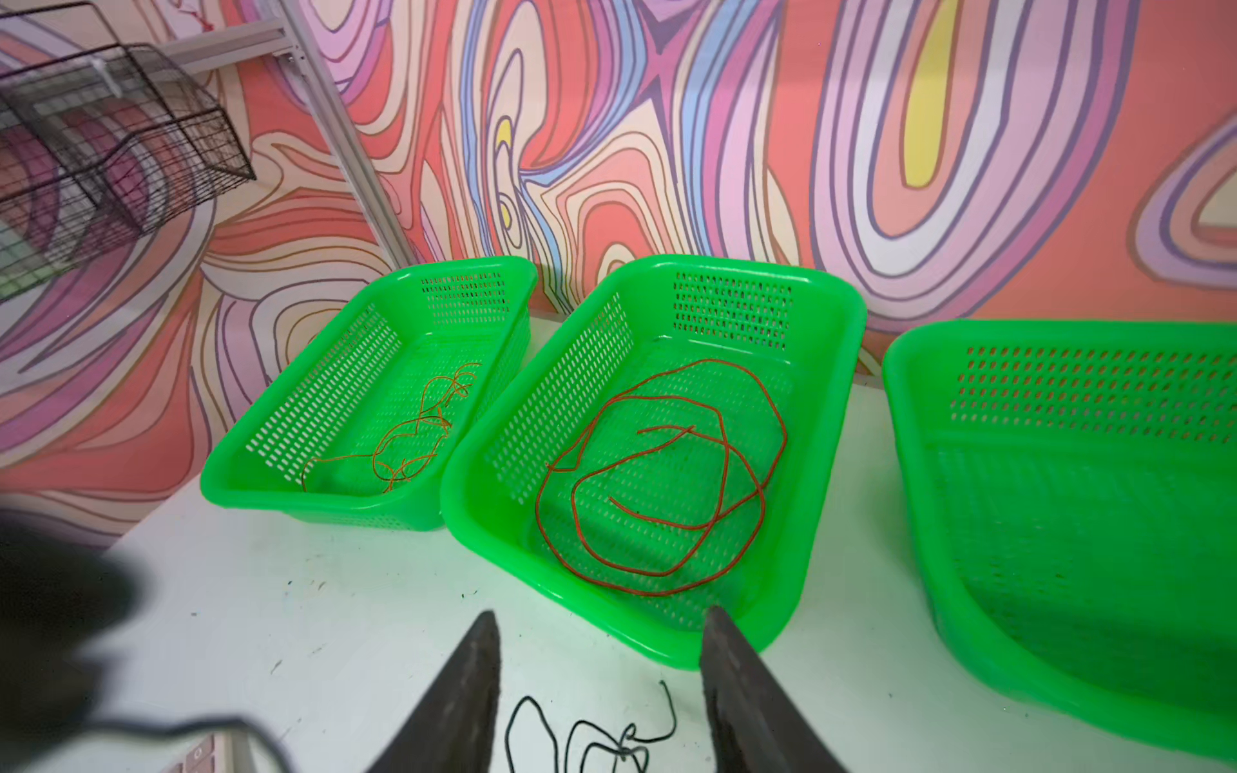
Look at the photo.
How wide is the green perforated plastic basket @ (676, 310), so I know how far to open the claw, in inches?
Answer:
10.6 inches
